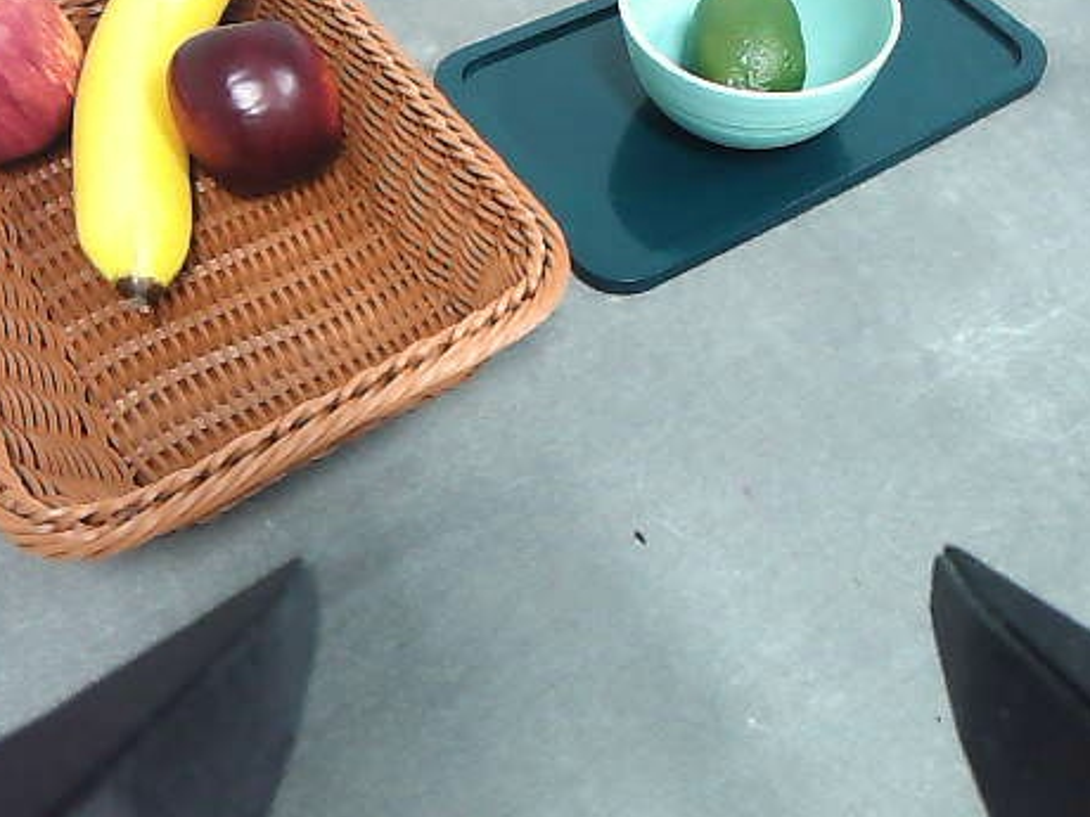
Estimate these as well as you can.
- right or left: where does the banana have to go to get to the woven basket at column 330, row 351?
- right
- Toward which side of the frame must the avocado be moved to get to the dark maroon fruit at column 259, row 105? Say left or right.
- left
- On screen, must the dark maroon fruit at column 259, row 105 move down or up to reach the woven basket at column 330, row 351?
- down
- Is the dark maroon fruit at column 259, row 105 narrow enough to fit between fingers that open to 0.1 m? (Y/N)
- Y
- In the wrist camera image, which vertical direction is the avocado from the woven basket at column 330, row 351? Reply with down or up.
- up
- vertically in the picture, does the woven basket at column 330, row 351 go down or up to reach the banana?
- up
